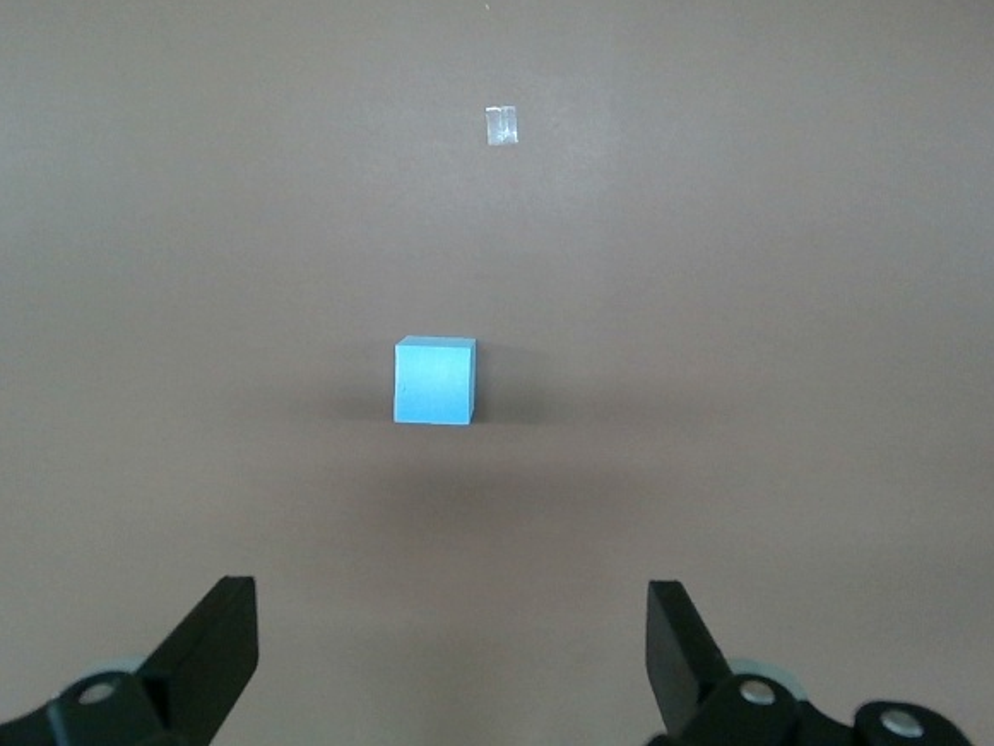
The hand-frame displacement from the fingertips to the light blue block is 37mm to the left, 11mm up and 352mm forward.
